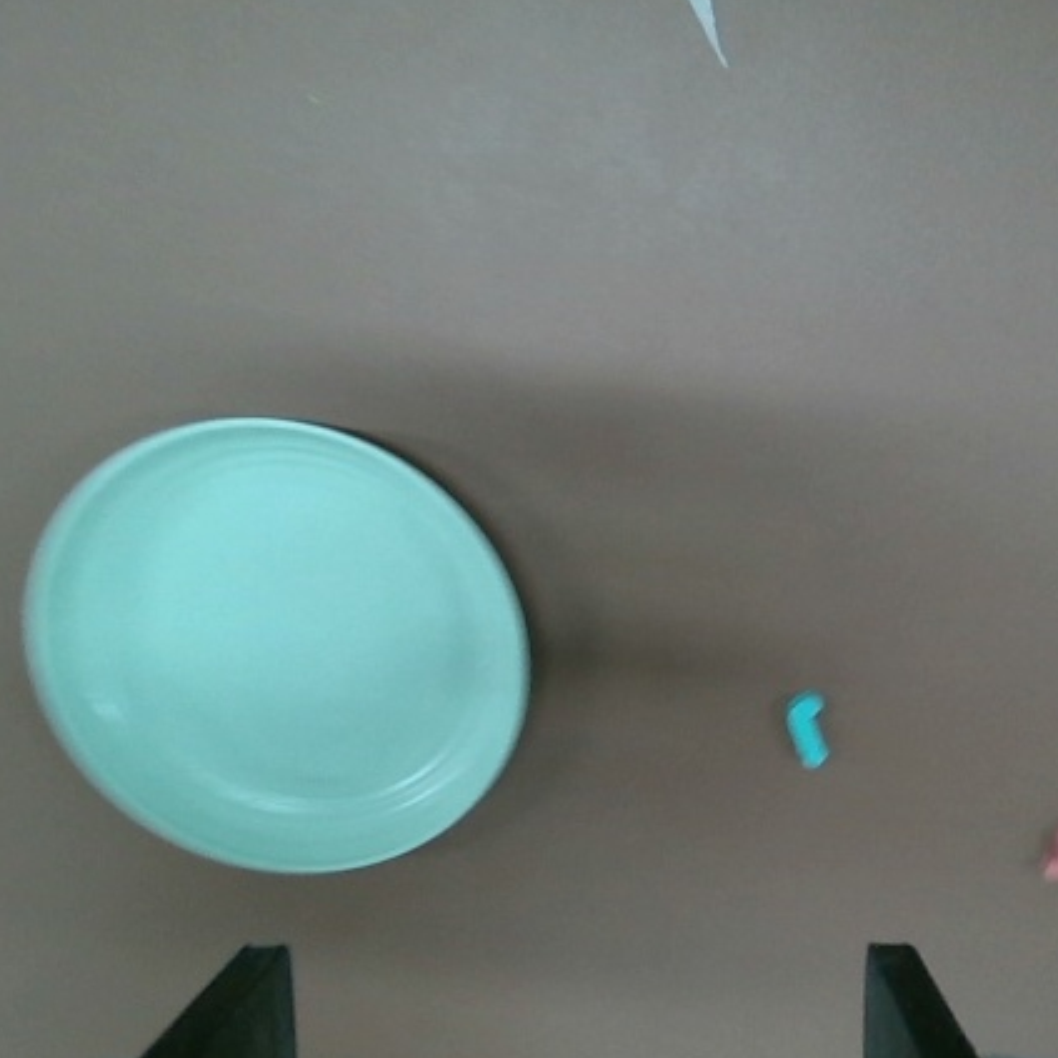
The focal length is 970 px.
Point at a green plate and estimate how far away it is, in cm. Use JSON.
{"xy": [276, 649], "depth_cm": 41.3}
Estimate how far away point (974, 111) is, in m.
0.36
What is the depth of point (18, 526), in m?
0.40
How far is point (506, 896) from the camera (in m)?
0.46
